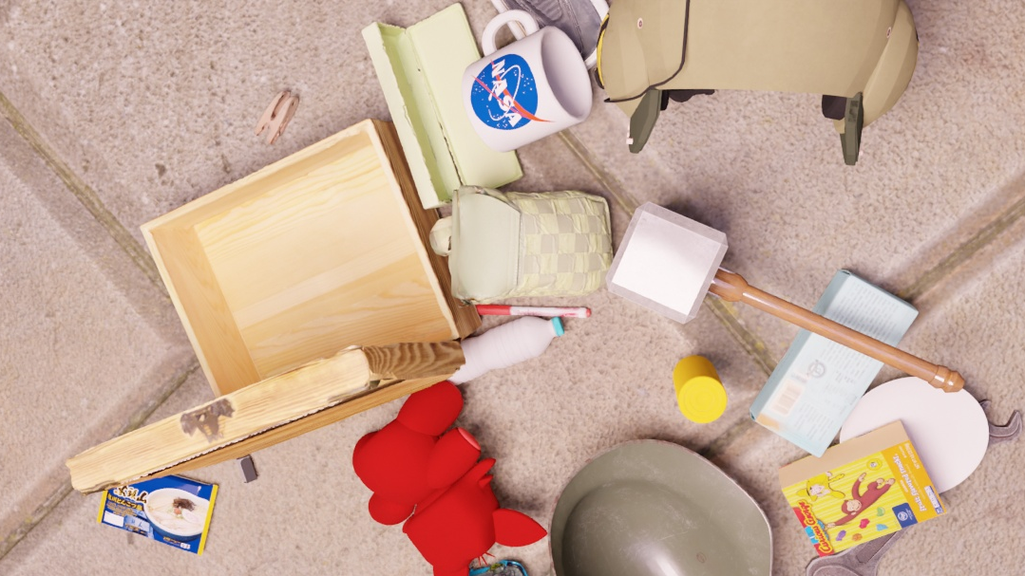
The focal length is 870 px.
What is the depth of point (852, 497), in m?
0.84
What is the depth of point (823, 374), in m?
0.83
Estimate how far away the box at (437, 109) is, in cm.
86.4
